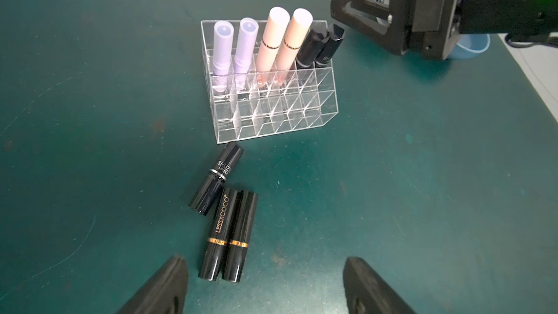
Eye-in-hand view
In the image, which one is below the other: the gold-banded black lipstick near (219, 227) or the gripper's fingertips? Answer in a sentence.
The gripper's fingertips appear below the gold-banded black lipstick near (219, 227) in the image.
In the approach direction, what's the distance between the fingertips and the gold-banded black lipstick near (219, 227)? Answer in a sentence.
The fingertips would draw level with the gold-banded black lipstick near (219, 227) after a forward move of 9.2 cm.
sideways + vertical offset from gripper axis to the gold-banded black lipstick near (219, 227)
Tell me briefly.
It's 4.4 cm to the left and 7.2 cm down.
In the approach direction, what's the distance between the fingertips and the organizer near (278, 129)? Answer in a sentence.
The fingertips would draw level with the organizer near (278, 129) after a forward move of 19.1 cm.
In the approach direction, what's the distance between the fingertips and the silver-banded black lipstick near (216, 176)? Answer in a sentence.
The fingertips would draw level with the silver-banded black lipstick near (216, 176) after a forward move of 12.5 cm.
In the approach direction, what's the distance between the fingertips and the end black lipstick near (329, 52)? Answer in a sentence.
The fingertips would draw level with the end black lipstick near (329, 52) after a forward move of 16.1 cm.
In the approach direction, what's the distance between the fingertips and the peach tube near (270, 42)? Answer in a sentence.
The fingertips would draw level with the peach tube near (270, 42) after a forward move of 14.3 cm.
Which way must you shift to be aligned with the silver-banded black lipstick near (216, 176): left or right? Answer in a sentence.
Relative to the end effector, the silver-banded black lipstick near (216, 176) falls on the left.
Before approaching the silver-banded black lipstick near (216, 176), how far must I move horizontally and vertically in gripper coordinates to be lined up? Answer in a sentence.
It's 5.1 cm to the left and 4.0 cm down in the gripper's frame.
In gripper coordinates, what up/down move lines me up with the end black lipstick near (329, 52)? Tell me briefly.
It's 6.8 cm up.
